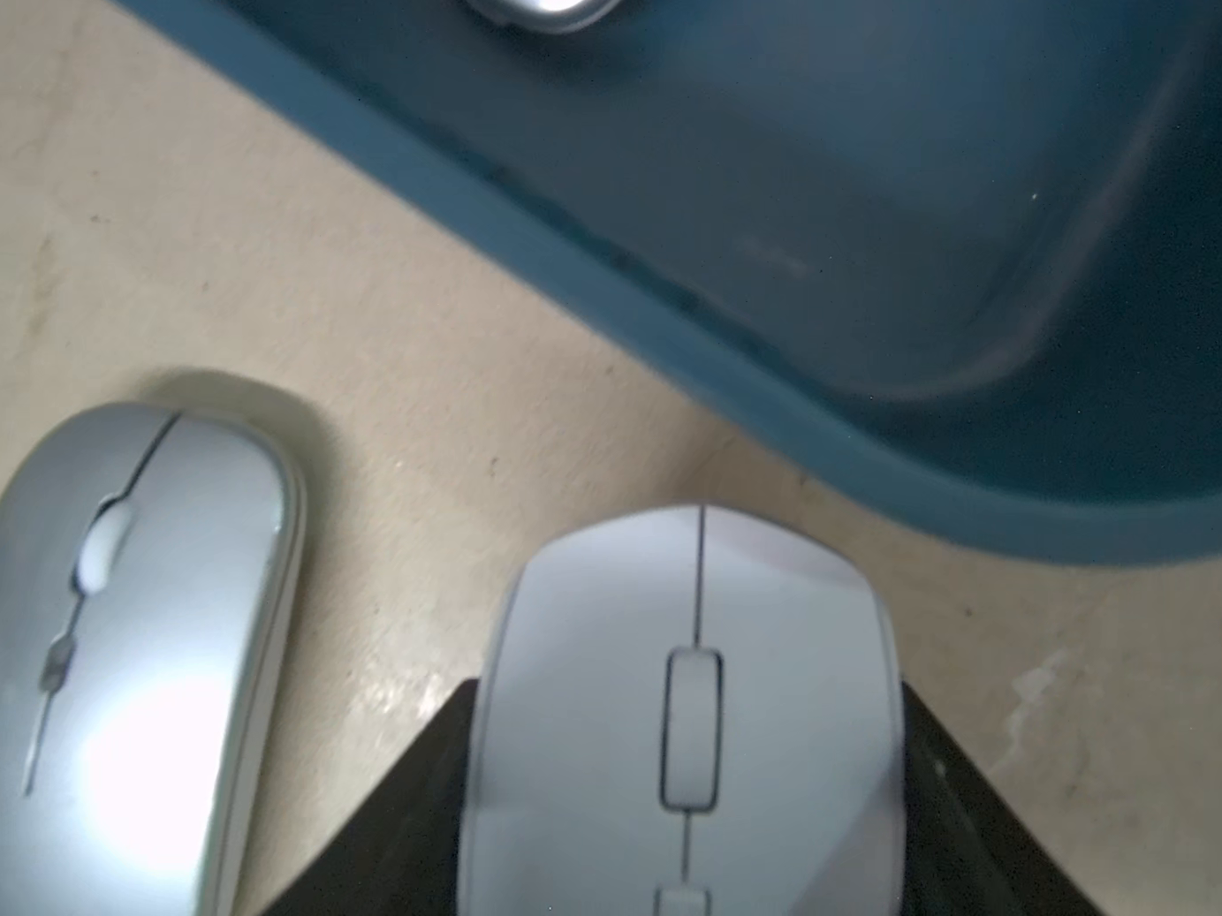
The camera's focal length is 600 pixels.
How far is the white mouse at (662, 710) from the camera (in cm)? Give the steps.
Real size: about 5.6 cm
Edge pixels: (476, 710), (906, 710)
Size in the image = 906 - 476 = 430 px
Distance from the camera = focal length * real size / size in the image = 600 * 5.6 / 430 = 7.8 cm
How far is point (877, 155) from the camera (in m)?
0.124
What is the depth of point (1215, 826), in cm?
11.5
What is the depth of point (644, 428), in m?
0.124
